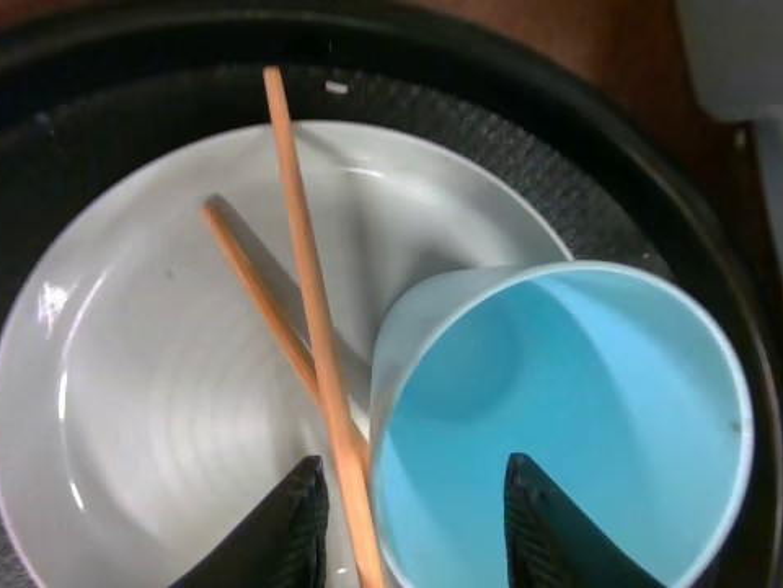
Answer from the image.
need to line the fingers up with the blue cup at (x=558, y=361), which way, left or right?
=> right
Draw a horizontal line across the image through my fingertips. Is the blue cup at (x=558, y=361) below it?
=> no
